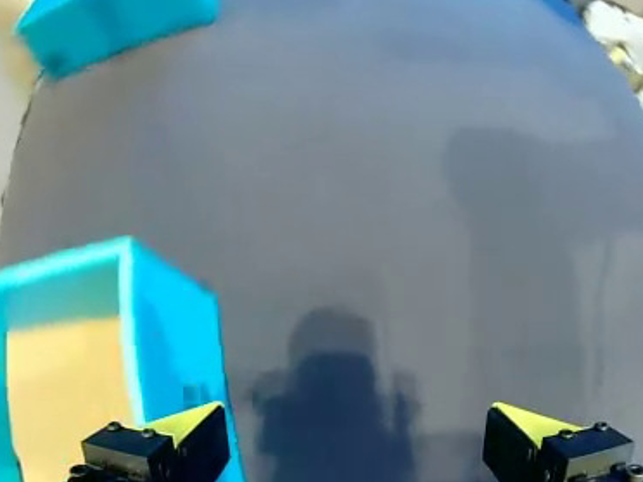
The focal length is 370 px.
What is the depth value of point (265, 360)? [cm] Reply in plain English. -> The distance from the camera to point (265, 360) is 29.1 cm.
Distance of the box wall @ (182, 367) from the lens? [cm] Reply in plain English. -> The box wall @ (182, 367) lies at roughly 21.1 cm from the camera.
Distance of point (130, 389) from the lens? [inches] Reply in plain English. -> From the viewpoint of this photo, point (130, 389) is 6.1 in away.
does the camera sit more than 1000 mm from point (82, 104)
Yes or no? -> no
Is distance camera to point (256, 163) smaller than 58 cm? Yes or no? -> yes
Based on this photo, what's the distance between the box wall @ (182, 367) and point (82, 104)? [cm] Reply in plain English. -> The distance separating the box wall @ (182, 367) and point (82, 104) is roughly 43.4 cm.
